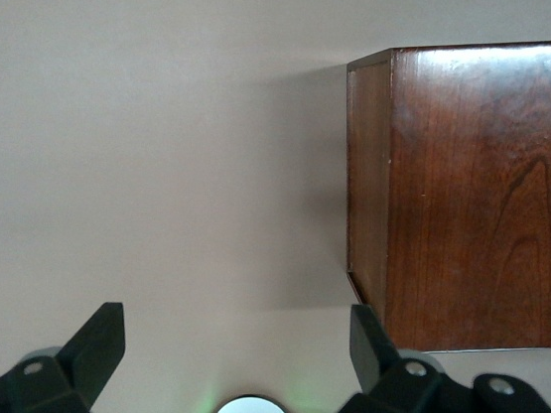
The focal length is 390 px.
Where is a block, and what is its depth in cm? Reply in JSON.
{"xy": [462, 130], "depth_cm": 39.2}
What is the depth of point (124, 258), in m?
0.66
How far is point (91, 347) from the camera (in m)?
0.12
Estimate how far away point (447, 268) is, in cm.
42.4
